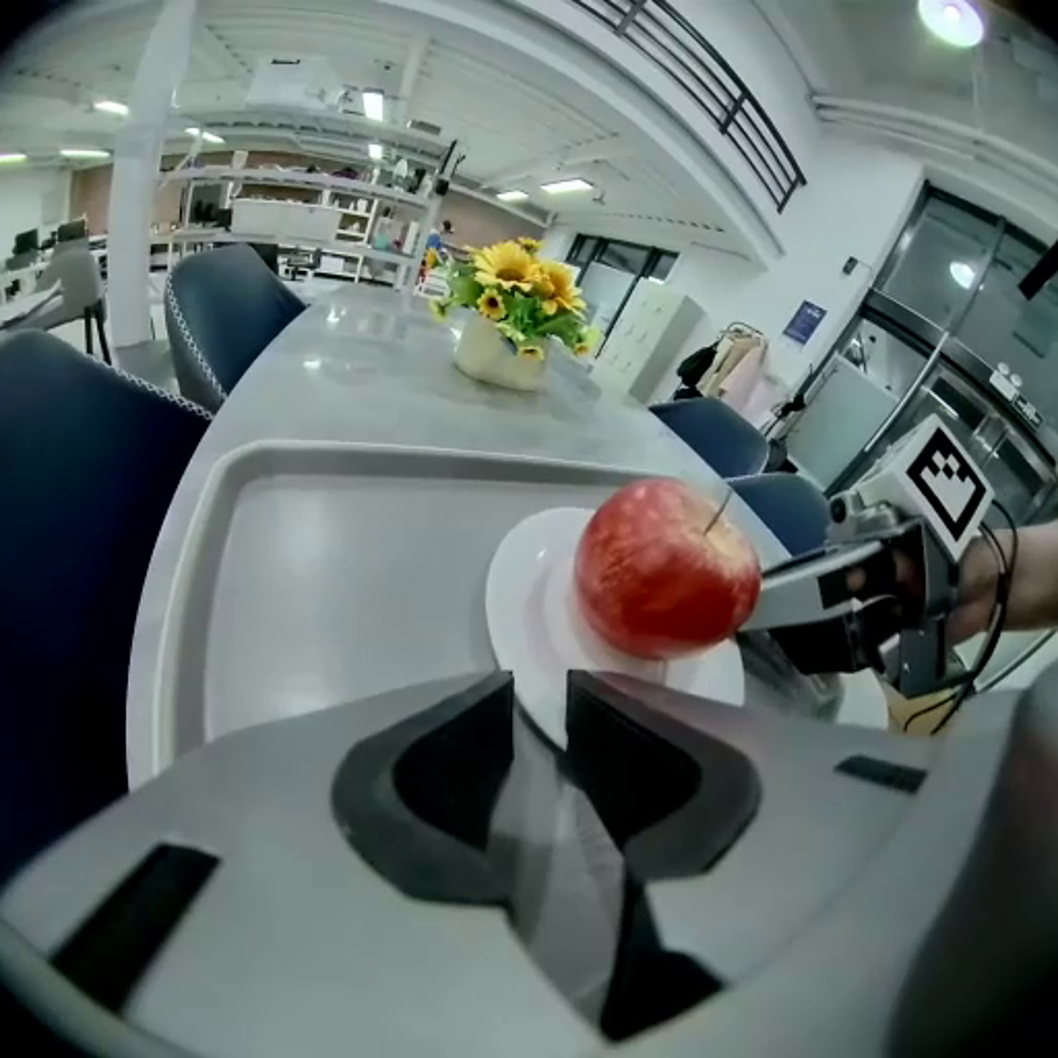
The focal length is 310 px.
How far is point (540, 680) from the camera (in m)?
0.12
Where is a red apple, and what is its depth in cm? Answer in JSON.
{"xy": [664, 585], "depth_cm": 10.1}
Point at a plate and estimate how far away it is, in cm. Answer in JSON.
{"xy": [540, 637], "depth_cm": 13.1}
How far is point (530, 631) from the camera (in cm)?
13.1
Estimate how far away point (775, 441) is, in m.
2.56
